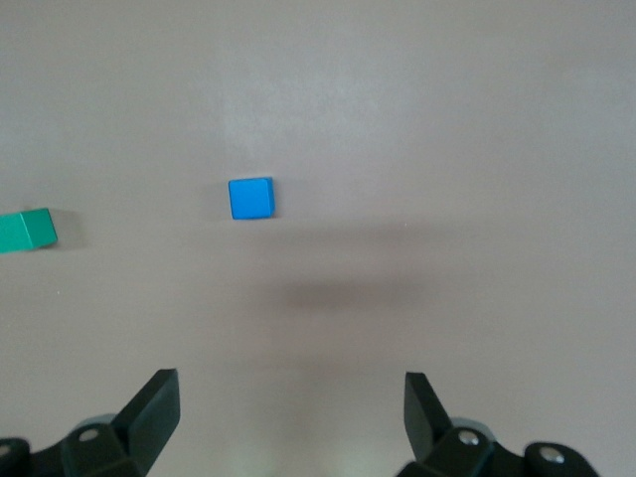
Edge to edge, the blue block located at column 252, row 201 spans 55 mm.
